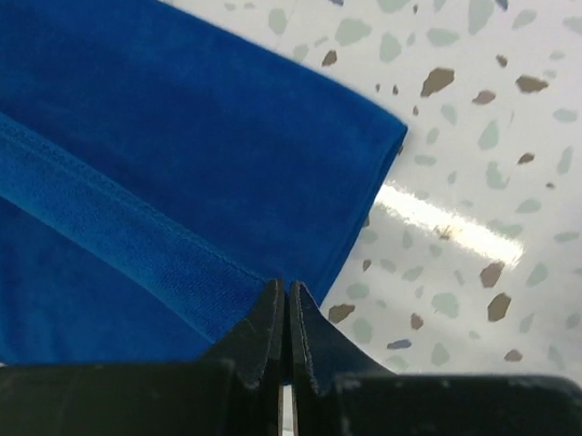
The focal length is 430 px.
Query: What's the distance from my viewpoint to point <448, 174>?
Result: 28.4cm
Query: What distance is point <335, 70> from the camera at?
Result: 29.7cm
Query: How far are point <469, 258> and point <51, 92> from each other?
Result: 32.3cm
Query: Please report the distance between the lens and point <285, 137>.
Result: 29.7cm
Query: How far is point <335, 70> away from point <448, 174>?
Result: 10.5cm
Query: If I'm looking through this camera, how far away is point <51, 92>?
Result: 31.7cm
